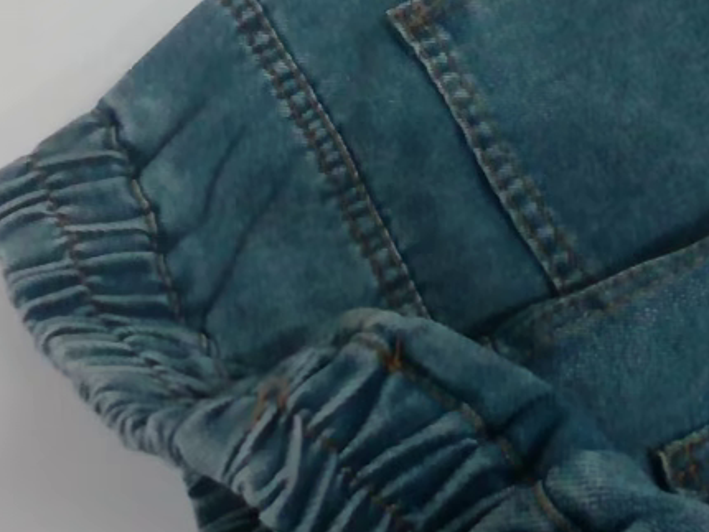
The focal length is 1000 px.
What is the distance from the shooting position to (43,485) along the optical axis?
0.268m

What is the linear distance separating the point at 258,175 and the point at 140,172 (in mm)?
32

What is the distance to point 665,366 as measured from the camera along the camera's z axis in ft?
0.817

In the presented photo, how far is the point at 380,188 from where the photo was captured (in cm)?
27.5

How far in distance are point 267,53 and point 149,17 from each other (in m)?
0.049

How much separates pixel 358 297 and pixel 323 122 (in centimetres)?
5.1

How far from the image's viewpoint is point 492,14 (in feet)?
0.936

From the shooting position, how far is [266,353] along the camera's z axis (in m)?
0.263

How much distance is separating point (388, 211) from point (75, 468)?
0.109m

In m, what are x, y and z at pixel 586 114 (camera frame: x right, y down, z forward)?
(0.064, -0.042, 0.281)

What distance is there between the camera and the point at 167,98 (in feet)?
0.914

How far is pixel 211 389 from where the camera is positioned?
0.838 feet

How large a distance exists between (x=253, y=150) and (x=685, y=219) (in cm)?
11.7

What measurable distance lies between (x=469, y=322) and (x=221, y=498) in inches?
3.08

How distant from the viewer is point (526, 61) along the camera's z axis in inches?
11.17

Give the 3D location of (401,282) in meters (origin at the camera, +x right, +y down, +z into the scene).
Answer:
(0.013, 0.004, 0.269)

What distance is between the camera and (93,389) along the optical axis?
25.6cm

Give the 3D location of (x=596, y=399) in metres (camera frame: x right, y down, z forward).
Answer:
(0.059, 0.033, 0.247)
